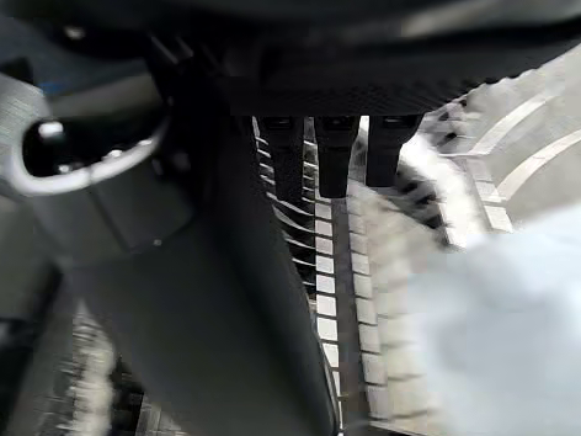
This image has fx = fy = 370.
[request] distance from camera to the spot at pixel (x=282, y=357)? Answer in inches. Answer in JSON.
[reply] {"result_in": 2.9}
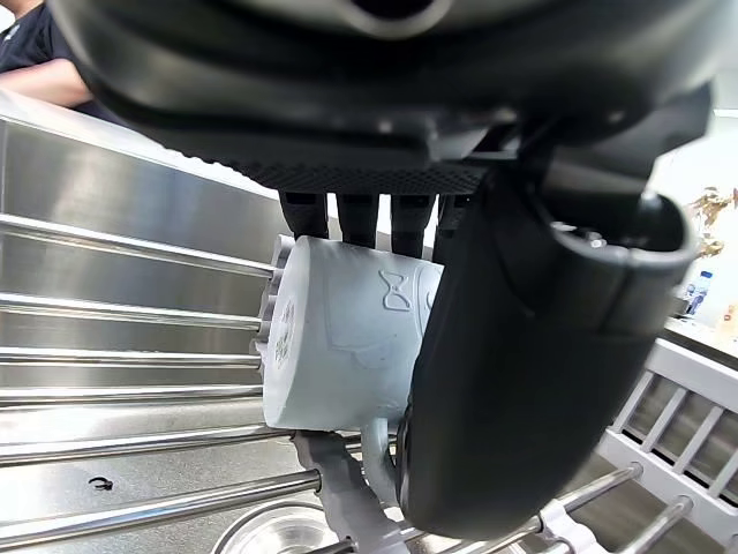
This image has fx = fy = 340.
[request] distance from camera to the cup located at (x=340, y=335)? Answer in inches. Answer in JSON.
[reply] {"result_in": 3.7}
